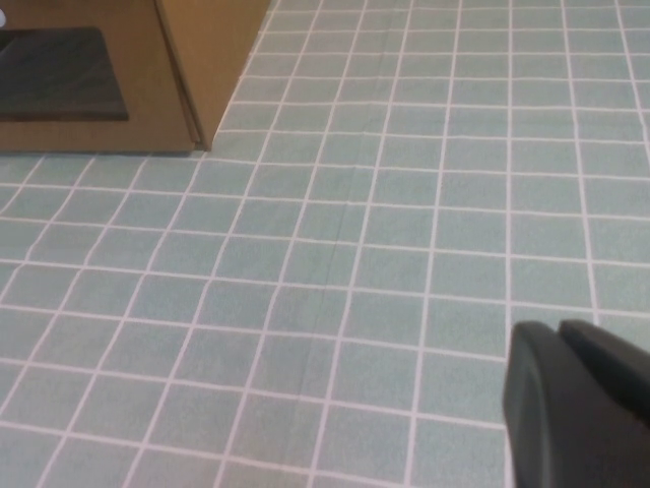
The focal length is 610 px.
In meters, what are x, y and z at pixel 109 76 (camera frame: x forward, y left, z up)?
(0.465, 0.156, 0.131)

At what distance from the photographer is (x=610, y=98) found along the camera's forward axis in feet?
1.62

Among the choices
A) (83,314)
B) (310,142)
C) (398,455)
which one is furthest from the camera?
(310,142)

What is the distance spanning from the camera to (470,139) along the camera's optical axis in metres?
0.48

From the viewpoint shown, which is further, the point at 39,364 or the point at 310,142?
the point at 310,142

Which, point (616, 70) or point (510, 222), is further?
point (616, 70)

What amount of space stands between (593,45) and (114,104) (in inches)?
16.27

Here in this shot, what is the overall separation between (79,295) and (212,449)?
15.5cm

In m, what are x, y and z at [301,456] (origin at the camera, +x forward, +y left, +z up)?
(0.323, 0.008, -0.109)

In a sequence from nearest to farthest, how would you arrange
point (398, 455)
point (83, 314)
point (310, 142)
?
point (398, 455)
point (83, 314)
point (310, 142)

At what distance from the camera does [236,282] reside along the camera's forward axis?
408 mm

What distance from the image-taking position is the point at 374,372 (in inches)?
13.85

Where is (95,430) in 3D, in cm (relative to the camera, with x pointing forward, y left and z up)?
(34.7, 12.4, -10.1)

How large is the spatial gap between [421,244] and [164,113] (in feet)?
0.73

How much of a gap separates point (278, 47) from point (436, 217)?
28.0cm

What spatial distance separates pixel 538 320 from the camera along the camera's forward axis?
0.36 metres

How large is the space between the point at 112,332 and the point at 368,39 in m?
0.38

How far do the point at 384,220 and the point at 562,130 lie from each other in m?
0.16

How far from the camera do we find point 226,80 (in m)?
0.54

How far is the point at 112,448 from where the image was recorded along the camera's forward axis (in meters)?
0.34

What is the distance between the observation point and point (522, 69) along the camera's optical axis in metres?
0.53

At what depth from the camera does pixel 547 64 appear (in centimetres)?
53.4

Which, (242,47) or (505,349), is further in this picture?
(242,47)
